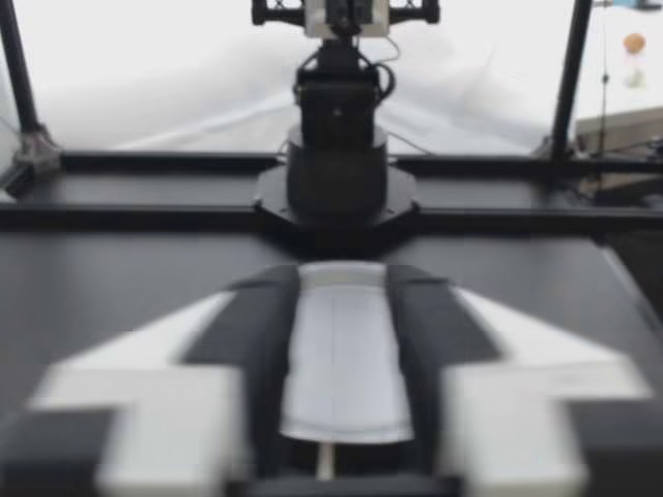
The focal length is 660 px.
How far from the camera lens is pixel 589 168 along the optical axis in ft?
2.954

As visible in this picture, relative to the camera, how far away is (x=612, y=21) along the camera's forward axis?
1.733 meters

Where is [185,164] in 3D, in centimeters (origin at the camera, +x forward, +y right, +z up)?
(85.0, -21.3, 10.5)

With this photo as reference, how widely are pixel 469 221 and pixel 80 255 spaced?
0.423m

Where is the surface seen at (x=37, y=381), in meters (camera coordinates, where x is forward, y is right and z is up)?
(0.508, -0.242, -0.105)

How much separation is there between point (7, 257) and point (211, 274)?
20.3cm

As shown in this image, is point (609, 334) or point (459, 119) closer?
point (609, 334)

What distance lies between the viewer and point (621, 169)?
2.944 feet

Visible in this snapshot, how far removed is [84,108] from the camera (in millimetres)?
1006

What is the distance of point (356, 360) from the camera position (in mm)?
528

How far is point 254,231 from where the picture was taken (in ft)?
2.364

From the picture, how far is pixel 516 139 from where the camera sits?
1.013 meters

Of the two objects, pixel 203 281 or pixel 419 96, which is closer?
pixel 203 281

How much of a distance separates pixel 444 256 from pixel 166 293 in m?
0.285

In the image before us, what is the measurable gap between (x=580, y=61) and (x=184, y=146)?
21.74 inches

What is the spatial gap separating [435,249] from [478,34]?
448mm

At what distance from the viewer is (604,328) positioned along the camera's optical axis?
0.607 metres

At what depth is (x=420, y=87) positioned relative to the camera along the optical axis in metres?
1.111

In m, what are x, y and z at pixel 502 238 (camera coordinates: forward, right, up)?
(0.741, 0.169, 0.007)

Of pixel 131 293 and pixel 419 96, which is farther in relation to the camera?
pixel 419 96

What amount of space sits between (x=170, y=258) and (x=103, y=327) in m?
0.120
